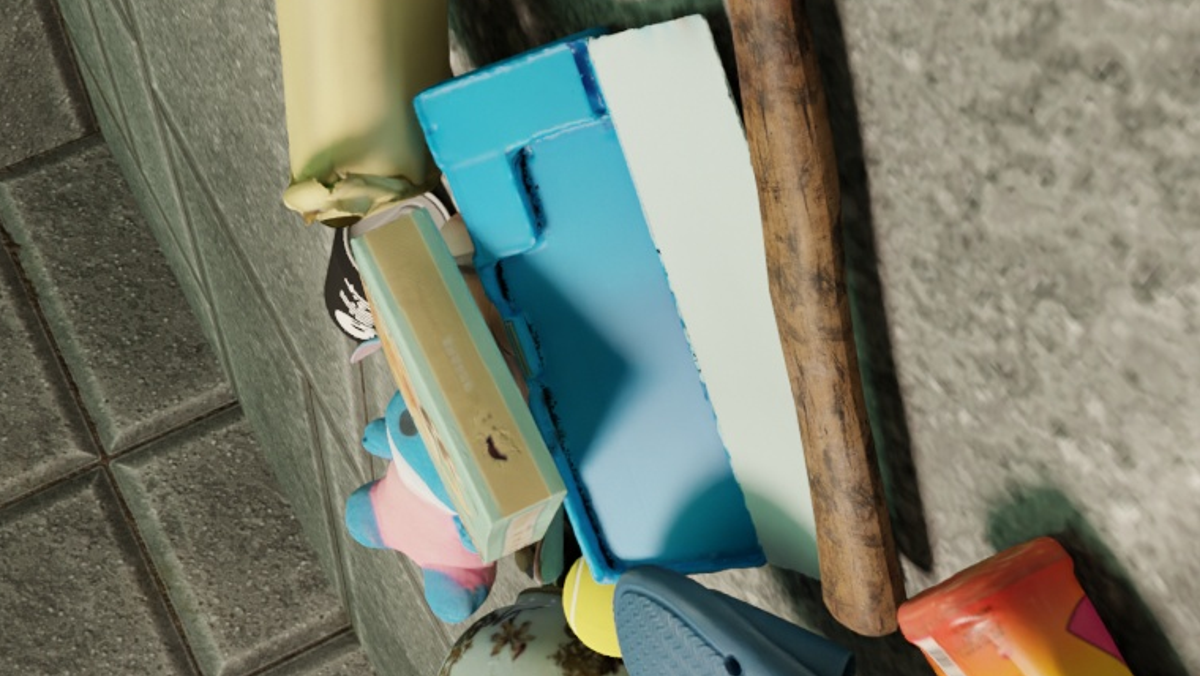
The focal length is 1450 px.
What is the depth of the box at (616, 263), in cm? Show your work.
Edge pixels: (562, 40), (742, 569)
Physical span ≈ 23.4 cm
Apparent span = √((742 − 562)² + (569 − 40)²) = 559 px
Distance from the camera = focal length × physical span / apparent span = 1450 × 23.4 / 559 = 60.7 cm
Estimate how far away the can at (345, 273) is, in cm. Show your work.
Edge pixels: (441, 184), (347, 339)
Physical span ≈ 12.2 cm
Apparent span = √((441 − 347)² + (339 − 184)²) = 181 px
Distance from the camera = focal length × physical span / apparent span = 1450 × 12.2 / 181 = 97.7 cm
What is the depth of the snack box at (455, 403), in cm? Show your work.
Edge pixels: (388, 208), (525, 547)
Physical span ≈ 18.0 cm
Apparent span = √((525 − 388)² + (547 − 208)²) = 366 px
Distance from the camera = focal length × physical span / apparent span = 1450 × 18.0 / 366 = 71.3 cm
